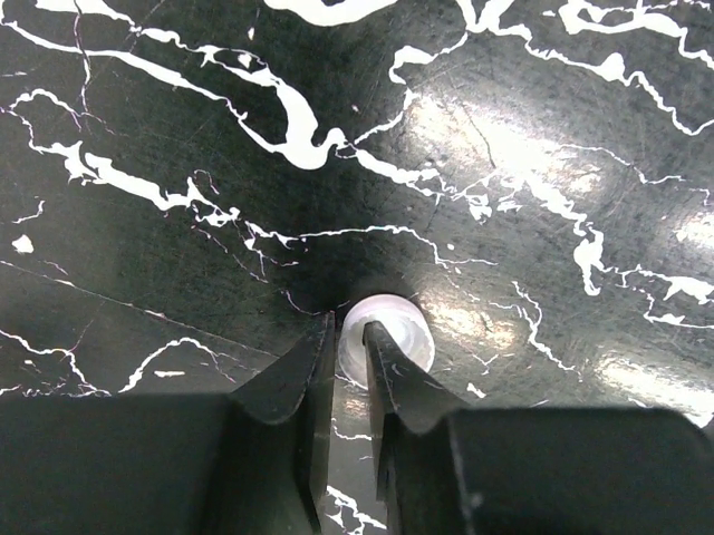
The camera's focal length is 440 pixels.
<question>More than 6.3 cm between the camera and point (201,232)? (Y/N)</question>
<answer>Y.</answer>
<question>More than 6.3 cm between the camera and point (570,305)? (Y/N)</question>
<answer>Y.</answer>
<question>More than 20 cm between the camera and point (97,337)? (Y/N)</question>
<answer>N.</answer>
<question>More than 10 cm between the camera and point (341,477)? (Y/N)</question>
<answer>Y.</answer>
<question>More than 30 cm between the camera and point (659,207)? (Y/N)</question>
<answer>N.</answer>
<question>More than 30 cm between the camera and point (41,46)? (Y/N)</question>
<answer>N.</answer>
